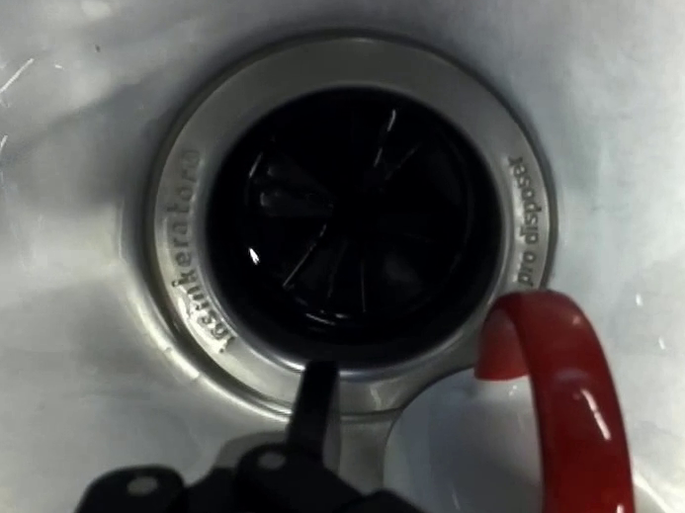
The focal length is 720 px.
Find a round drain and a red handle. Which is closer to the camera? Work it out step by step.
Round drain: at (353, 212), depth: about 22.6 cm
Red handle: at (538, 342), depth: about 15.1 cm
Comparison: 15.1 < 22.6
Answer: red handle
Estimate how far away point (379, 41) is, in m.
0.186
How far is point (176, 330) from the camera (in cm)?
21.5
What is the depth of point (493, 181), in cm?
20.4
